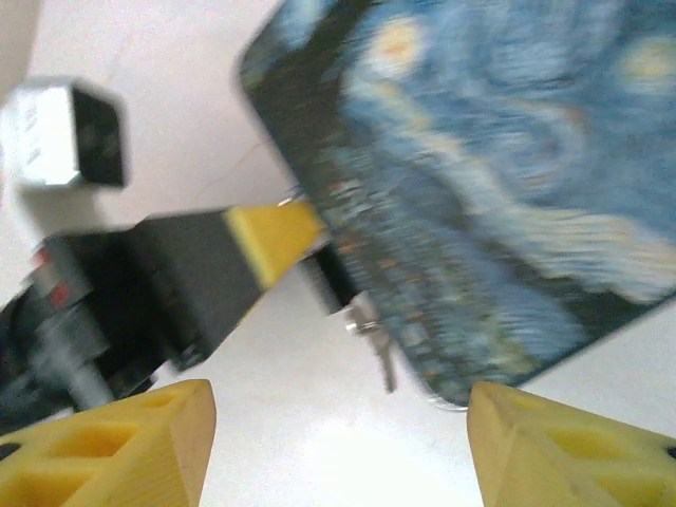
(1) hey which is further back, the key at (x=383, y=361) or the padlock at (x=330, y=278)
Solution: the key
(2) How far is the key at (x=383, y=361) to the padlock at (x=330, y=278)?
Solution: 6.7 centimeters
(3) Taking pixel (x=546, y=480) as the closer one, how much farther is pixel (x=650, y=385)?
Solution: 9.7 centimeters
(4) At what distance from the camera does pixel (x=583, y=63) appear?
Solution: 11.1 centimeters
